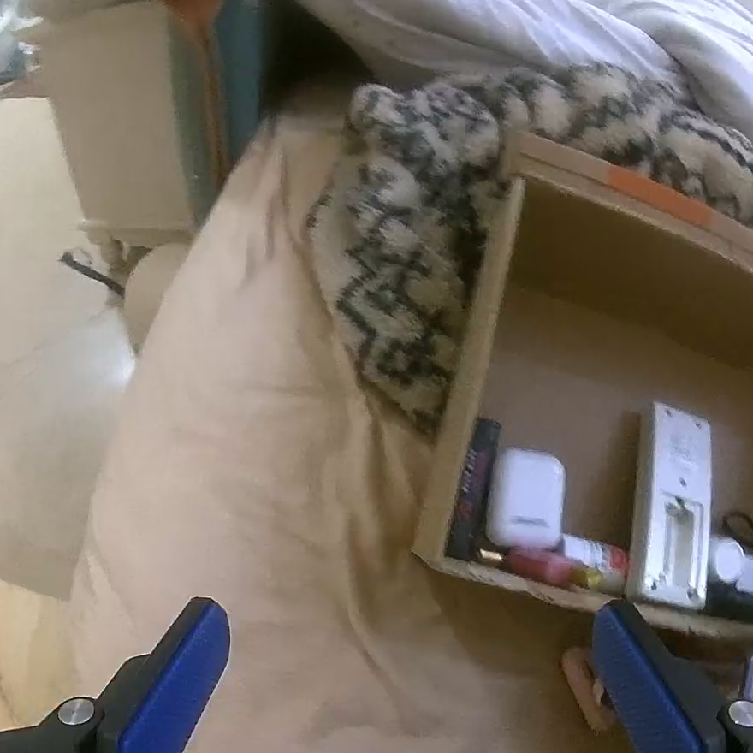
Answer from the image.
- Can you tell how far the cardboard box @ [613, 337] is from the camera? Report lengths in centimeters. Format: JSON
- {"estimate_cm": 30.8}
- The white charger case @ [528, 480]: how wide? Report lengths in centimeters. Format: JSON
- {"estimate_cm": 3.7}
